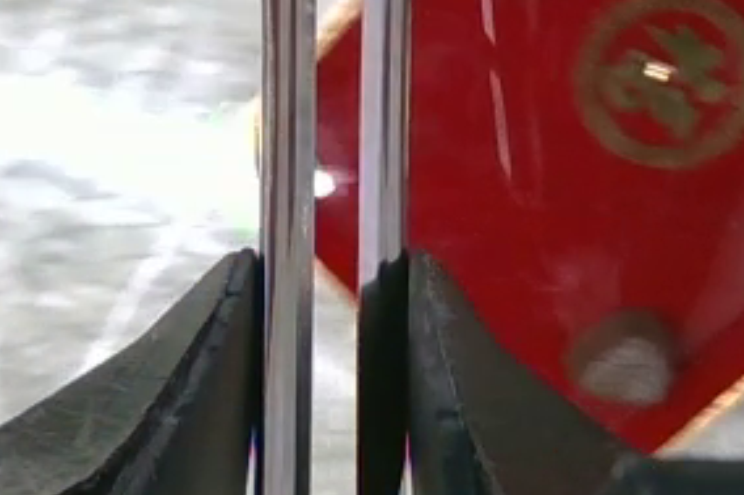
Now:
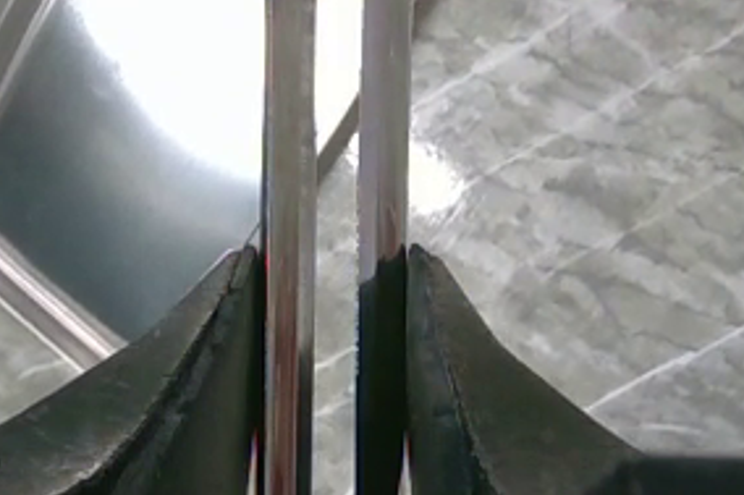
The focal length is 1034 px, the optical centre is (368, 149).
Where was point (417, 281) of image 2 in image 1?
on the gripper
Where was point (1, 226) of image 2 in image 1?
out of view
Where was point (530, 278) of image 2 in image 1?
[27, 252]
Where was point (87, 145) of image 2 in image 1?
out of view
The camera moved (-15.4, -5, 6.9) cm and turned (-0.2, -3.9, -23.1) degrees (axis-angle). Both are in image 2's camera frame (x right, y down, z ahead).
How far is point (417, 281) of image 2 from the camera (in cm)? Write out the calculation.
Match in image 1: it moves with the camera, so can't triangulate
Depth by eye: about 12.9 cm
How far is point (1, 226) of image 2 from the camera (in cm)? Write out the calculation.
Match in image 1: out of view, so can't triangulate
Depth by eye: about 37.8 cm
